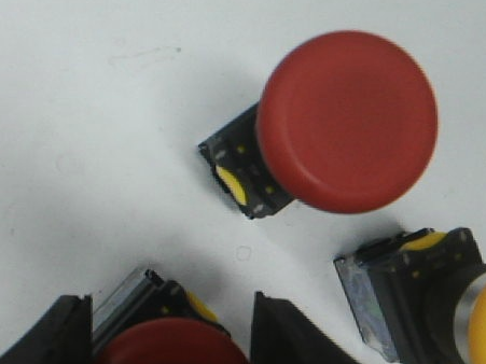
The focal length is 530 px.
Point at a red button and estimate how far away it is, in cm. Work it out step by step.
Location: (348, 120)
Edge pixels: (307, 202), (388, 41)
Size in the image = √((388 - 307)² + (202 - 41)²) = 180 px
Actual size ≈ 3.7 cm
Depth = focal length × actual size / size in the image = 530 × 3.7 / 180 = 10.9 cm
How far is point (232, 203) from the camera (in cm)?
18.3
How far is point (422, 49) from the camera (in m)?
0.190
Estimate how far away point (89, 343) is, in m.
0.126
